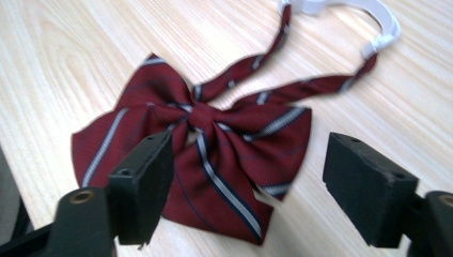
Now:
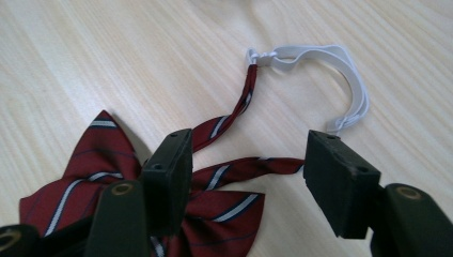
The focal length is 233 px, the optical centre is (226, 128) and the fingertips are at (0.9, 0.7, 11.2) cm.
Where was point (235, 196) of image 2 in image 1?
[283, 108]
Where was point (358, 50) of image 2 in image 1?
out of view
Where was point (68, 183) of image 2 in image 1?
[117, 115]
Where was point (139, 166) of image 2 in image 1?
[188, 91]
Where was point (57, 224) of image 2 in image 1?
[105, 153]
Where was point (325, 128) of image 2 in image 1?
[360, 53]
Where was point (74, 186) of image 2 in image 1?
[122, 116]
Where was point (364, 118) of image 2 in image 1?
[396, 45]
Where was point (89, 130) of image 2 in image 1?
[137, 72]
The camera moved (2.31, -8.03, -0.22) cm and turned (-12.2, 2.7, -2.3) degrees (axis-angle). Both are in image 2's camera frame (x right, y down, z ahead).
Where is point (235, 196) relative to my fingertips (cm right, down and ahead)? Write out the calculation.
In image 1: (283, 108)
Lens distortion: small
Corrected for the turn = (283, 108) rotated by (12.2, -2.7, 2.3) degrees = (275, 59)
Parallax in y = 59 - 196 = -137 px
Pixels from centre = 59 - 128 = -69 px
Depth = (focal length * move down - pixels from centre * move ahead) / parallax = (233 * (-8.03) - (-69) * (-0.22)) / (-137) = (-1870.99 - 15.18) / (-137) = -1886.17 / (-137) = 13.8 cm
Right of the camera = (x - centre x) * depth / focal length = (235 - 226) * 13.8 / 233 = 0.5 cm
Down from the camera = (y - centre y) * depth / focal length = (196 - 128) * 13.8 / 233 = 4.0 cm
Offset = (right, down, depth) - fingertips = (0.5, 4.0, 13.8) - (0.9, 0.7, 11.2) = (-0.4, 3.3, 2.6) cm
Would the fingertips close on that exact spot? no
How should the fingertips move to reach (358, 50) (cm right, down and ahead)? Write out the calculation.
In image 1: out of view, so can't triangulate
Estimated depth ~ 16.2 cm
Right of the camera = (x - centre x) * depth / focal length = (358 - 226) * 16.2 / 233 = 9.2 cm
Down from the camera = (y - centre y) * depth / focal length = (50 - 128) * 16.2 / 233 = -5.4 cm
Offset = (right, down, depth) - fingertips = (9.2, -5.4, 16.2) - (0.9, 0.7, 11.2) = (8.3, -6.1, 5.0) cm
Would the fingertips close on that exact spot? no
